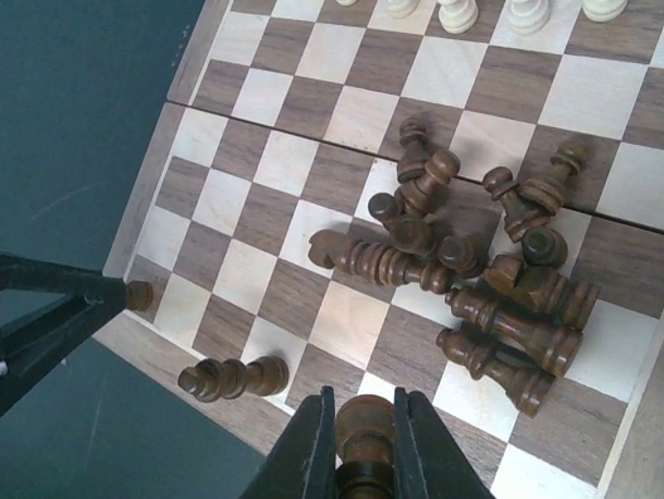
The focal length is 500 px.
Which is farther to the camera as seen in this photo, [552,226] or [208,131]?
[208,131]

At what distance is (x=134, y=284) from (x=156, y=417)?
0.264 feet

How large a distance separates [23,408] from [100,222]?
0.140 metres

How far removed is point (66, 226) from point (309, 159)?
21.7cm

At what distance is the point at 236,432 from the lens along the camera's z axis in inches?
9.11

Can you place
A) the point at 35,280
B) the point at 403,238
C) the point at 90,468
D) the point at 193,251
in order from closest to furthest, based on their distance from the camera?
1. the point at 403,238
2. the point at 35,280
3. the point at 193,251
4. the point at 90,468

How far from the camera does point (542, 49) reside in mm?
193

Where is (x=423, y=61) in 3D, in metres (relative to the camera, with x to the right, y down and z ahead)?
(0.041, -0.084, 0.217)

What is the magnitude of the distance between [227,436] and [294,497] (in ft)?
0.727

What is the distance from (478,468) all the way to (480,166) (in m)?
0.115

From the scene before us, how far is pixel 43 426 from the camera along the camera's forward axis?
33.1 cm

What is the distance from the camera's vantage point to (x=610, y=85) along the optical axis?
179 mm

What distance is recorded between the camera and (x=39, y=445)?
1.083ft

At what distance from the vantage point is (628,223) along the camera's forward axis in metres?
0.170

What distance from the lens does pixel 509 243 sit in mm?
186

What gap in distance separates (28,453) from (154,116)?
9.47 inches

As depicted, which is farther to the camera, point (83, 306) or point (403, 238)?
point (83, 306)

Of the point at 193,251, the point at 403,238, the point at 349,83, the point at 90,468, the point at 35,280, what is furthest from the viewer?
the point at 90,468

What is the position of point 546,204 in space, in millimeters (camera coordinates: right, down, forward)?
(75, -16, 170)

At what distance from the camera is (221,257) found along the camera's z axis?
0.252m

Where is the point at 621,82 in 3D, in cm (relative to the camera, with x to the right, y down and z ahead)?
(10.7, -6.2, 17.7)

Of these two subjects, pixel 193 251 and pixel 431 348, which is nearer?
pixel 431 348

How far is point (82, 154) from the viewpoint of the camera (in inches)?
14.22
